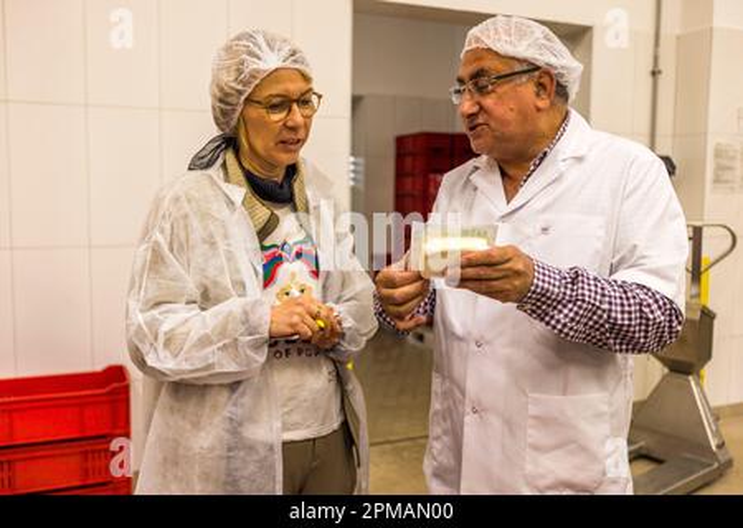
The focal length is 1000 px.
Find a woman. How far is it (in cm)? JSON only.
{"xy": [250, 301], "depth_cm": 172.1}
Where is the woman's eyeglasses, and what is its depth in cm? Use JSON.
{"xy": [286, 106], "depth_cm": 183.8}
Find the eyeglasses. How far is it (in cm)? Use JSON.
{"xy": [484, 84], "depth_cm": 182.2}
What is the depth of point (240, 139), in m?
1.869
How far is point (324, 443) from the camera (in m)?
1.889
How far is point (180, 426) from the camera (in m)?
1.791
